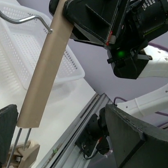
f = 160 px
the depth at the white perforated basket @ (37,46) in cm? Reply in plain English. -> I'd say 69.4 cm.
Measure the white perforated basket @ (37,46) to the bar @ (43,67), straight line. (Unit: cm) Reply in plain English. -> approx 58.4 cm
Kindly provide the distance between the spot at (101,141) and the spot at (9,127). (Unit: cm) Reply in plain English. -> It comes to 54.5 cm.
